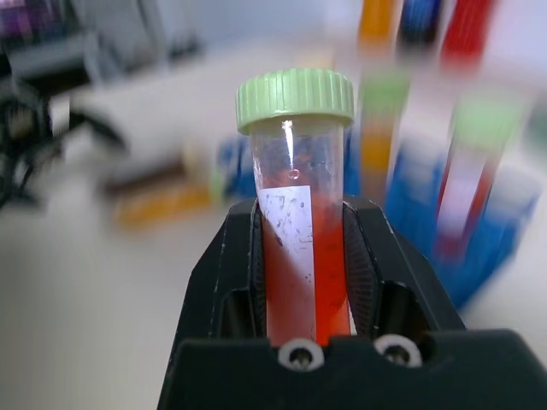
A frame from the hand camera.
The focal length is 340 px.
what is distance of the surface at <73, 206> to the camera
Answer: Approx. 36.1 centimeters.
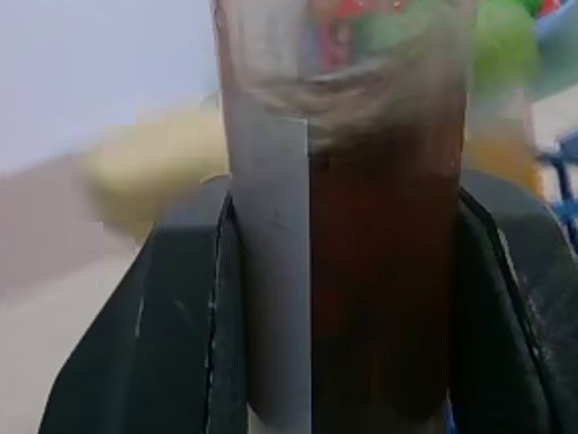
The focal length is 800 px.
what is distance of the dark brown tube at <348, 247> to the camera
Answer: Approx. 7.6 centimeters.
